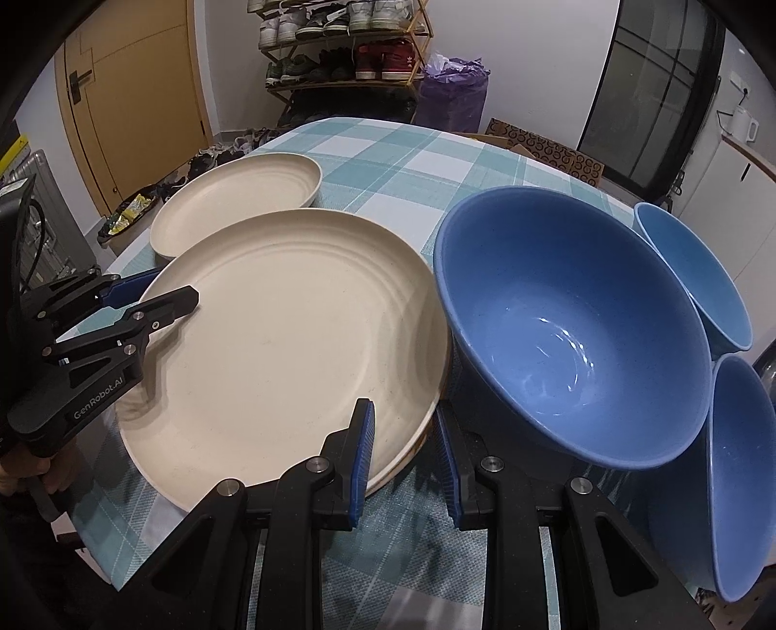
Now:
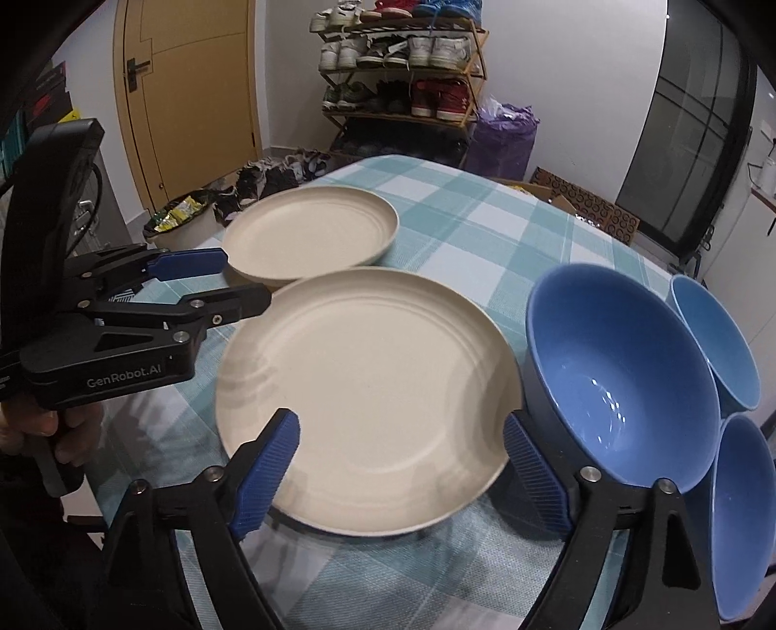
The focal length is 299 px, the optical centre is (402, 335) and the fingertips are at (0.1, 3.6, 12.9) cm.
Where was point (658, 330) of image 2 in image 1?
[620, 256]
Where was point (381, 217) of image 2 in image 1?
[307, 177]
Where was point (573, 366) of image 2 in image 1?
[522, 306]
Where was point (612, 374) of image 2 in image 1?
[573, 313]
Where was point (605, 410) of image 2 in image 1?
[568, 354]
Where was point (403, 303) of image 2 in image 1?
[317, 244]
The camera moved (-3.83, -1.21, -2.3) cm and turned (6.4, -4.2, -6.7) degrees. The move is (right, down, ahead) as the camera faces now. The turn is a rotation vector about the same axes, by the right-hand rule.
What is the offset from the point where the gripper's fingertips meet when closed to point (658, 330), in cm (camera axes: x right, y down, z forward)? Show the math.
Match in image 1: (620, 256)
Lens distortion: too large to triangulate
Depth ≈ 17.3 cm
Right of the camera ≈ 20.5 cm
Down from the camera ≈ -0.4 cm
From the fingertips = (right, down, depth) - fingertips = (20.5, -0.4, 17.3) - (0.1, 3.6, 12.9) = (20.4, -4.0, 4.4) cm
If I closed now, would that point be between the fingertips? no
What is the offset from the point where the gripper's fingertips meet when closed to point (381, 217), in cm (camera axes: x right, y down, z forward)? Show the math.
Match in image 1: (307, 177)
Lens distortion: too large to triangulate
Depth ≈ 32.9 cm
Right of the camera ≈ -2.4 cm
Down from the camera ≈ -13.8 cm
From the fingertips = (right, down, depth) - fingertips = (-2.4, -13.8, 32.9) - (0.1, 3.6, 12.9) = (-2.5, -17.4, 20.0) cm
If I closed now, would that point be between the fingertips? no
